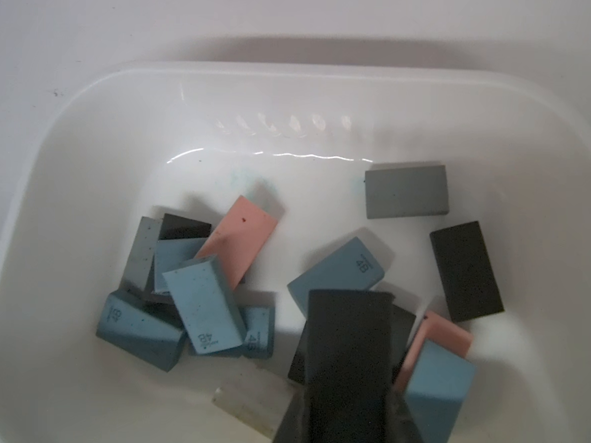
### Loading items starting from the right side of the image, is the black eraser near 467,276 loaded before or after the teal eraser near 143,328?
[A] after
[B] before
[B] before

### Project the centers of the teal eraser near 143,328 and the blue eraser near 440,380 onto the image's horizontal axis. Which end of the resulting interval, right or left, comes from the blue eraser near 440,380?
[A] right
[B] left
[A] right

